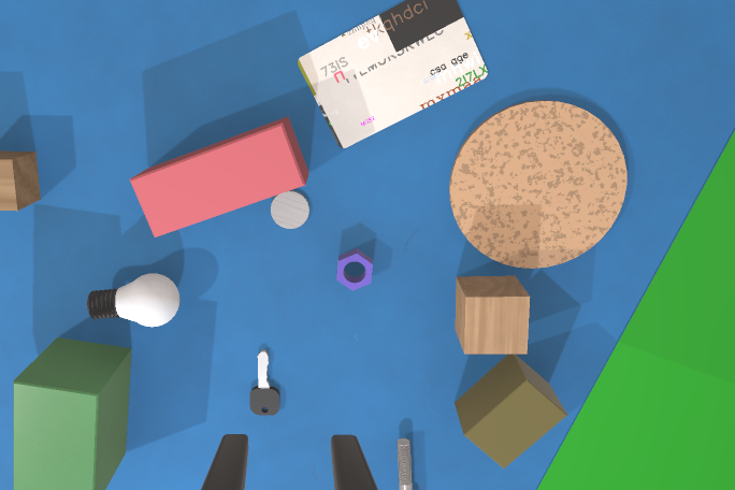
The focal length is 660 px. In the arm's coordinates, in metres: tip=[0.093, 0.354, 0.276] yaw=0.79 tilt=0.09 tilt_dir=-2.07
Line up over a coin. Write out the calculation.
Coin: at (289, 210)
Where the gripper would land: (322, 225)
Offset right in the picture ~ -0.019 m
Offset up in the picture ~ 0.009 m
Picture right, in the arm's axes = (cos(yaw), sin(yaw)) = (cos(0.79), sin(0.79)) = (0.704, 0.710)
Picture up, in the arm's axes = (-sin(yaw), cos(yaw)) = (-0.710, 0.704)
Move = offset right * picture right + offset up * picture up = -0.019 * (0.704, 0.710) + 0.009 * (-0.710, 0.704) = (-0.020, -0.007) m
New position = tip + move = (0.093, 0.354) + (-0.020, -0.007) = (0.073, 0.347) m
Distance to move = sqrt((-0.020)**2 + (-0.007)**2) = 0.021 m
Lined up before moving (within 0.02 m)? 0.021 >= 0.02, so no
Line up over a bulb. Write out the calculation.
Bulb: at (138, 301)
Where the gripper would land: (322, 225)
Offset right in the picture ~ -0.100 m
Offset up in the picture ~ -0.038 m
Picture right, in the arm's axes = (cos(yaw), sin(yaw)) = (cos(0.79), sin(0.79)) = (0.704, 0.710)
Picture up, in the arm's axes = (-sin(yaw), cos(yaw)) = (-0.710, 0.704)
Move = offset right * picture right + offset up * picture up = -0.100 * (0.704, 0.710) + (-0.038) * (-0.710, 0.704) = (-0.043, -0.098) m
New position = tip + move = (0.093, 0.354) + (-0.043, -0.098) = (0.050, 0.256) m
Distance to move = sqrt((-0.043)**2 + (-0.098)**2) = 0.107 m
Lined up before moving (within 0.02 m)? 0.107 >= 0.02, so no
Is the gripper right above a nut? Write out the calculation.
Nut: at (358, 279)
Where the gripper would land: (322, 225)
Offset right in the picture ~ 0.021 m
Offset up in the picture ~ -0.030 m
Picture right, in the arm's axes = (cos(yaw), sin(yaw)) = (cos(0.79), sin(0.79)) = (0.704, 0.710)
Picture up, in the arm's axes = (-sin(yaw), cos(yaw)) = (-0.710, 0.704)
Move = offset right * picture right + offset up * picture up = 0.021 * (0.704, 0.710) + (-0.030) * (-0.710, 0.704) = (0.036, -0.006) m
New position = tip + move = (0.093, 0.354) + (0.036, -0.006) = (0.129, 0.348) m
Distance to move = sqrt(0.036**2 + (-0.006)**2) = 0.036 m
Lined up (within 0.02 m)? 0.036 >= 0.02, so no
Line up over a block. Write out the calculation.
Block: at (221, 177)
Where the gripper would land: (322, 225)
Offset right in the picture ~ -0.051 m
Offset up in the picture ~ 0.033 m
Picture right, in the arm's axes = (cos(yaw), sin(yaw)) = (cos(0.79), sin(0.79)) = (0.704, 0.710)
Picture up, in the arm's axes = (-sin(yaw), cos(yaw)) = (-0.710, 0.704)
Move = offset right * picture right + offset up * picture up = -0.051 * (0.704, 0.710) + 0.033 * (-0.710, 0.704) = (-0.059, -0.013) m
New position = tip + move = (0.093, 0.354) + (-0.059, -0.013) = (0.034, 0.341) m
Distance to move = sqrt((-0.059)**2 + (-0.013)**2) = 0.060 m
Lined up before moving (within 0.02 m)? 0.060 >= 0.02, so no
